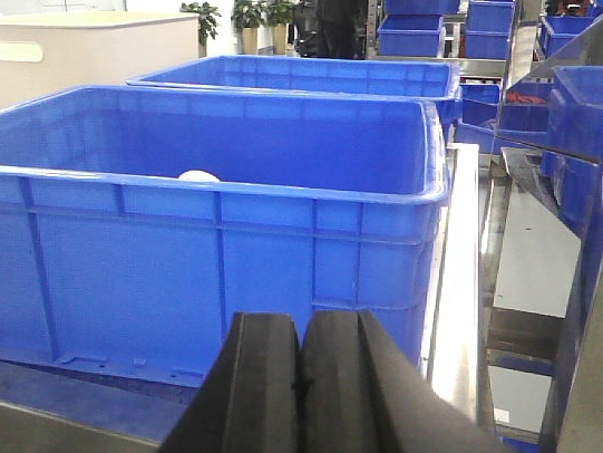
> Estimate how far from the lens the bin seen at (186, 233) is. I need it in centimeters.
The bin seen at (186, 233) sits about 37.2 cm away.
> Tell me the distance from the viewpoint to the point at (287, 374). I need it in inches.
Looks like 3.6 in.
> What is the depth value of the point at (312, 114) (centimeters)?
63.3 cm from the camera.
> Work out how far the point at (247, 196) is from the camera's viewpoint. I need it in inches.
The point at (247, 196) sits about 13.8 in away.
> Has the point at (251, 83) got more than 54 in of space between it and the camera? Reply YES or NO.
NO.
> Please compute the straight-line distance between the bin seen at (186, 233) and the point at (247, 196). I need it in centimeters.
It comes to 5.3 cm.
